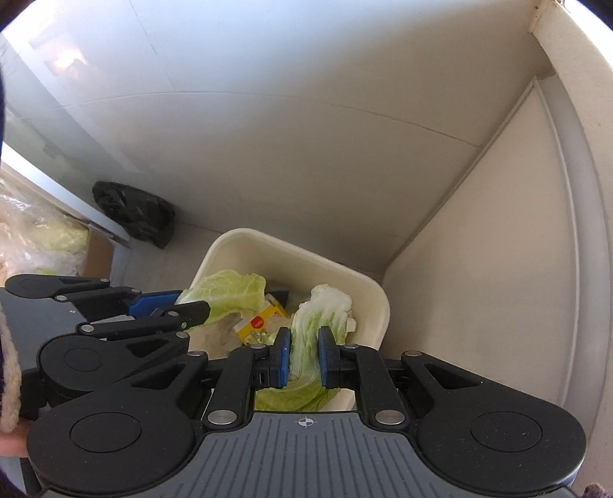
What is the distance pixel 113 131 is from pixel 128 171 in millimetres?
177

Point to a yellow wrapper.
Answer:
(258, 324)

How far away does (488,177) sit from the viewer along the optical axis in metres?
0.21

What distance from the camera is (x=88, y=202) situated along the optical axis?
758 mm

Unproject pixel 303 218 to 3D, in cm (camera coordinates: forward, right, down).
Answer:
(52.7, -0.8, -8.6)

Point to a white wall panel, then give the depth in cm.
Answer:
(478,268), 20.5 cm

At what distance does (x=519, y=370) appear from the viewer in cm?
11.6

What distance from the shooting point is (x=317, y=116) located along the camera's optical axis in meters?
0.26

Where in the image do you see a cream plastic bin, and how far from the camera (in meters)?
(377, 303), 0.301 meters

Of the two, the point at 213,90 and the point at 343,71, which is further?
the point at 213,90

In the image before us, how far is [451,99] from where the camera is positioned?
0.19m

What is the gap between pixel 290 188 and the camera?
16.76 inches

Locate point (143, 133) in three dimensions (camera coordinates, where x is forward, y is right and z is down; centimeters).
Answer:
(36.1, -25.9, -20.8)

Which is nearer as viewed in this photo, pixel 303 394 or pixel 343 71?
pixel 303 394

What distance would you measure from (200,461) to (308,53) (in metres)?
0.26

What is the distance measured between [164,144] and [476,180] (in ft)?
1.43

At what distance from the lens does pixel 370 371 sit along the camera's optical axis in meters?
0.08

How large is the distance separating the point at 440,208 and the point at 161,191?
593 millimetres

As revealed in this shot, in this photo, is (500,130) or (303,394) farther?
(500,130)

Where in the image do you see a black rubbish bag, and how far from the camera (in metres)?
(134, 213), 0.672 metres

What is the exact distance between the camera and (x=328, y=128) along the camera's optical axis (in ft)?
0.90
